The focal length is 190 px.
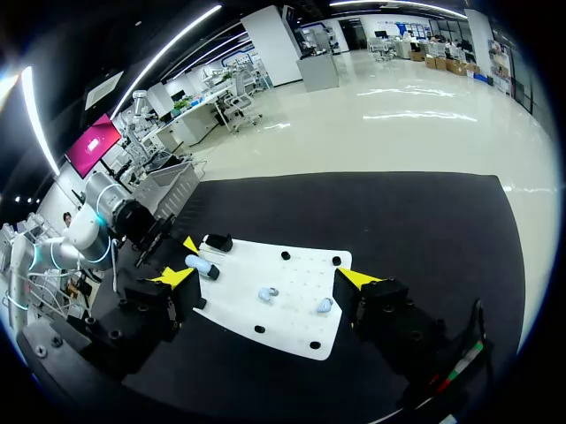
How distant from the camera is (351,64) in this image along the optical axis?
153.65 inches

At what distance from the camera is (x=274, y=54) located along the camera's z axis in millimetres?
3709

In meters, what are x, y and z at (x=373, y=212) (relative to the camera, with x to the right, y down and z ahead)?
(0.168, 0.011, 0.279)

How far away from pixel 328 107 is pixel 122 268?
2.939 m

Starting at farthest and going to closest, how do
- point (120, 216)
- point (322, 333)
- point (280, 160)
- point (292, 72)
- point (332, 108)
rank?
point (292, 72), point (332, 108), point (280, 160), point (120, 216), point (322, 333)

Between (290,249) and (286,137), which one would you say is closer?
(290,249)

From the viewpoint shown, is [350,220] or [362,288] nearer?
[362,288]

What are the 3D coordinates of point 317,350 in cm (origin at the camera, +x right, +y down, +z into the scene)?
(5.5, 17.8, 17.5)

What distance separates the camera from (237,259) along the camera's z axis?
319 mm

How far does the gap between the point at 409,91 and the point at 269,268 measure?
344.3 centimetres

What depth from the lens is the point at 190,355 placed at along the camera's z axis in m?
0.216

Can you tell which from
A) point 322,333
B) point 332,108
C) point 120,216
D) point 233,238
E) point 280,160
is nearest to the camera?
point 322,333

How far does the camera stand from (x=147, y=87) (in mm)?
4183

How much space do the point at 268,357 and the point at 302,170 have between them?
63.05 inches

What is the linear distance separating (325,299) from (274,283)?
0.270 feet

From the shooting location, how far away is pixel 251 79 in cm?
436.6

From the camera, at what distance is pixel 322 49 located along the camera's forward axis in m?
3.137

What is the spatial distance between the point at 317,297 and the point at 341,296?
0.490 feet

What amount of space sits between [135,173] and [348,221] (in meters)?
2.639

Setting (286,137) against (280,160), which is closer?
(280,160)

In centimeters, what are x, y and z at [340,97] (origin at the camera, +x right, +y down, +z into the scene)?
(112.6, -180.6, 258.6)

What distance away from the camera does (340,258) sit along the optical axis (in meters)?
0.245

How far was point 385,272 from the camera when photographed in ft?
0.688
